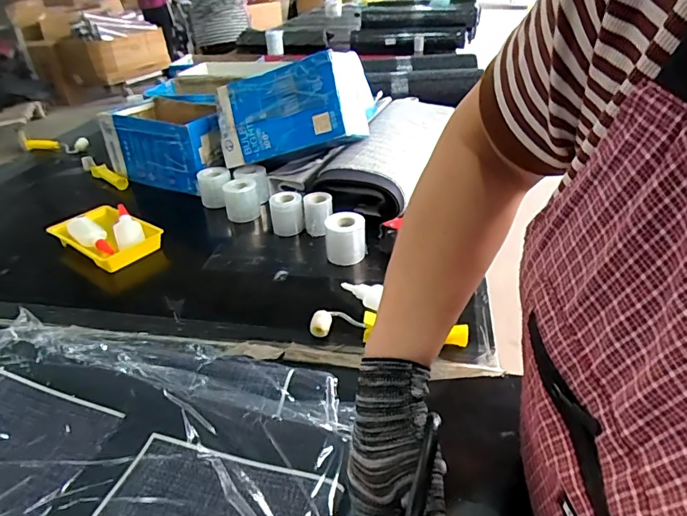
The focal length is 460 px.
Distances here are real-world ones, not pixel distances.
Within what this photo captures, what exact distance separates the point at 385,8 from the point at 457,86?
939 mm

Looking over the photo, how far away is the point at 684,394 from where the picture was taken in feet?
0.626

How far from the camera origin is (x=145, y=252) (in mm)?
766

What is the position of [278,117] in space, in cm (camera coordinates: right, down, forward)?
(-11.9, -25.7, 85.2)

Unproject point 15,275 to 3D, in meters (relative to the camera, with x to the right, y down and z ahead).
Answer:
(-0.511, 0.027, 0.724)

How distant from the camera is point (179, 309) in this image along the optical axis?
67.9 cm

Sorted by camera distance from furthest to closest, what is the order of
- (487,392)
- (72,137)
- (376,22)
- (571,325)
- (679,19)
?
(376,22)
(72,137)
(487,392)
(571,325)
(679,19)

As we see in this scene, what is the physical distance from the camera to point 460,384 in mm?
535

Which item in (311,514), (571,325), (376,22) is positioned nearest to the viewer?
(571,325)

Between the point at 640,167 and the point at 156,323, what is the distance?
0.593 m

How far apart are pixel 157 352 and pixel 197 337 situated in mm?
68

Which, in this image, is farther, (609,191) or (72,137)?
(72,137)

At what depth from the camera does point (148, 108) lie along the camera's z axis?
3.408ft

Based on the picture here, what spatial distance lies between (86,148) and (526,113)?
1.162 metres

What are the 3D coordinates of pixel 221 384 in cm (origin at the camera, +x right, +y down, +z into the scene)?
(-13.4, 13.8, 50.9)

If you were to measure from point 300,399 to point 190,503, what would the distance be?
0.461 ft

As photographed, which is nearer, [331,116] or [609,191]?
[609,191]

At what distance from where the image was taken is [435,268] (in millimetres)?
355

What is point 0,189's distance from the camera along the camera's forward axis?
0.940m

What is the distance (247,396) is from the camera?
49.3 centimetres

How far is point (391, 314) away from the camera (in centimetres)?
36.5

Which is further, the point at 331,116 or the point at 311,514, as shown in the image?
the point at 331,116

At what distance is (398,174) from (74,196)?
2.266 feet
